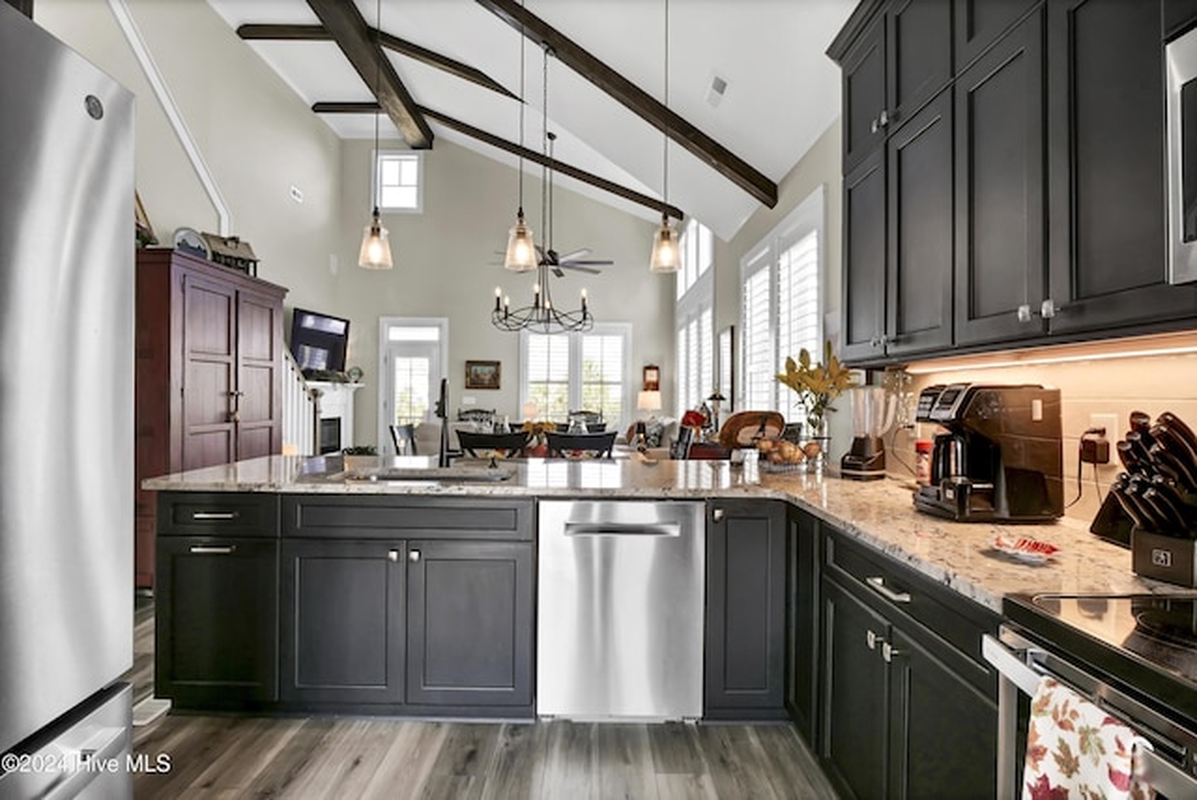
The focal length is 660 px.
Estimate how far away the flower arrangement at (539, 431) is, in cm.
637.9
